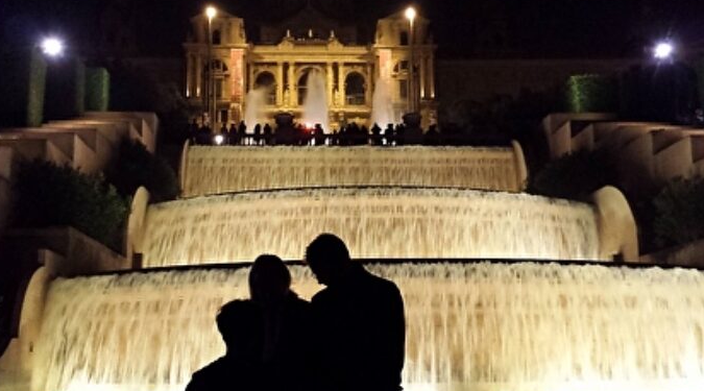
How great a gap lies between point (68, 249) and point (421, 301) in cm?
486

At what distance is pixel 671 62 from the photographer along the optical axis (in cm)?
2475

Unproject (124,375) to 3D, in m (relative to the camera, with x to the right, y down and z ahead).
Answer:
(-2.49, 1.97, 10.80)

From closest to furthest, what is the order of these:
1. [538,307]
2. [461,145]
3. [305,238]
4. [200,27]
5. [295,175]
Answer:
[538,307]
[305,238]
[295,175]
[461,145]
[200,27]

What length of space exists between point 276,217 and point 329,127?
4194cm

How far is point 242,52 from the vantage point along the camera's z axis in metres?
57.4

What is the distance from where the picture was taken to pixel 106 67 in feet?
89.3

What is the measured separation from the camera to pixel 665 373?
11.0m

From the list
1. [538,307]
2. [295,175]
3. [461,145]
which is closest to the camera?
[538,307]

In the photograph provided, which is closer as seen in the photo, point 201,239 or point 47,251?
point 47,251

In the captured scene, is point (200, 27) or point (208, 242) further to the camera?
point (200, 27)

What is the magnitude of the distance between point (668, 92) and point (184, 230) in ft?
43.3

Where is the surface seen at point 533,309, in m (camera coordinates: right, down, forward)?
(1.96, 1.23, 10.77)

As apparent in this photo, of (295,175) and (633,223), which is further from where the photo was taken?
(295,175)

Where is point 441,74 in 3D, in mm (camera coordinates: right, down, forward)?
(5625, -7594, 62223)

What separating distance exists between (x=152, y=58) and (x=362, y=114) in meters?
14.0

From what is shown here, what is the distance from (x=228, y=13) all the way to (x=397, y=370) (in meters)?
59.8

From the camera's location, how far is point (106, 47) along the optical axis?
63.8 metres

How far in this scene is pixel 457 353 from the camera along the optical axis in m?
10.5

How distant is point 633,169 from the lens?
1831 cm

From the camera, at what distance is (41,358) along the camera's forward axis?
11.4 m

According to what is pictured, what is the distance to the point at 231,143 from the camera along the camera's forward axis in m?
25.6

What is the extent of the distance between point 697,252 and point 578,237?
6.75 ft
